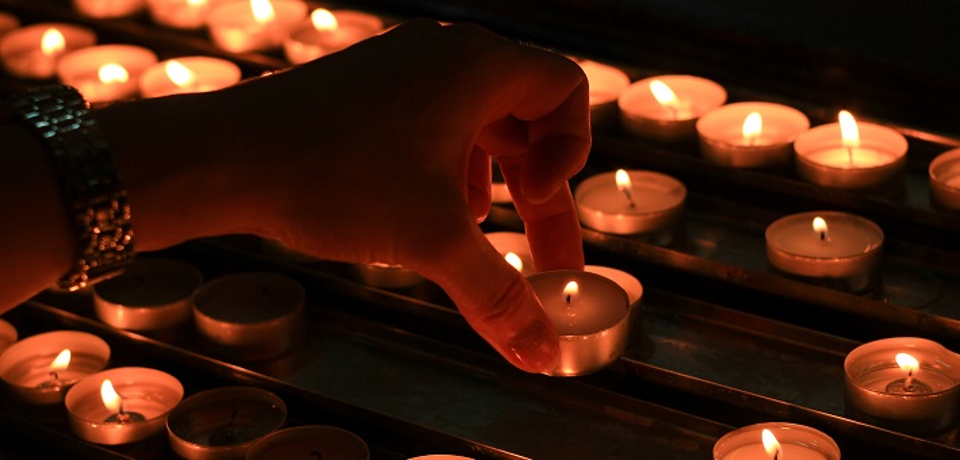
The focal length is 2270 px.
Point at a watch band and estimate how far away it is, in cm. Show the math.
Position in the image: (83, 180)
Edges: (50, 88), (113, 275)
Span in the image = √((113 - 50)² + (275 - 88)²) = 197 px
True span ≈ 5.4 cm
Distance = focal length · true span / span in the image = 2270 · 5.4 / 197 = 62.2 cm
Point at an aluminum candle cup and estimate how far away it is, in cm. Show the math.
Position in the image: (134, 399)
Edges: (69, 417), (182, 391)
Span in the image = √((182 - 69)² + (417 - 391)²) = 116 px
True span ≈ 3.9 cm
Distance = focal length · true span / span in the image = 2270 · 3.9 / 116 = 76.3 cm
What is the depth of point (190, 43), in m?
0.963
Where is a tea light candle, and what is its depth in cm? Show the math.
Position in the image: (826, 249)
Edges: (767, 238), (879, 259)
Span in the image = √((879 - 767)² + (259 - 238)²) = 114 px
True span ≈ 3.8 cm
Distance = focal length · true span / span in the image = 2270 · 3.8 / 114 = 75.7 cm
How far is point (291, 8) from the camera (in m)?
0.982
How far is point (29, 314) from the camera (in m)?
0.840
